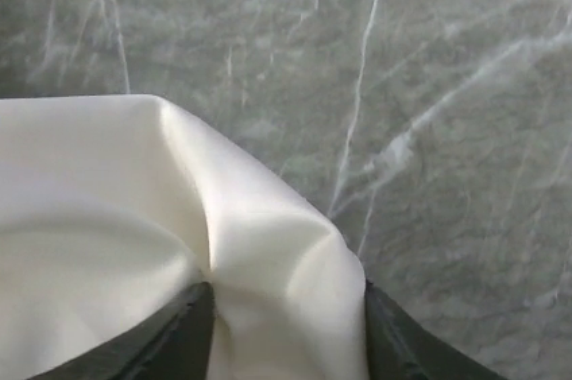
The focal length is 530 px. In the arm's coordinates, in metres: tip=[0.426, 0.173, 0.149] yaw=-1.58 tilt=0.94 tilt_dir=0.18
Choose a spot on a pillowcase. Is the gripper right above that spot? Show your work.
Pillowcase: at (267, 248)
Spot straight below the gripper: (284, 297)
Offset right in the picture ~ -0.003 m
Offset up in the picture ~ 0.014 m
Picture right, in the arm's axes = (cos(yaw), sin(yaw)) = (cos(-1.58), sin(-1.58)) = (-0.009, -1.000)
Picture up, in the arm's axes = (-sin(yaw), cos(yaw)) = (1.000, -0.009)
Move = offset right * picture right + offset up * picture up = -0.003 * (-0.009, -1.000) + 0.014 * (1.000, -0.009) = (0.014, 0.003) m
Target = tip + move = (0.426, 0.173) + (0.014, 0.003) = (0.440, 0.176) m
Distance to move = sqrt(0.014**2 + 0.003**2) = 0.014 m
Lined up (within 0.02 m)? 0.014 < 0.02, so yes
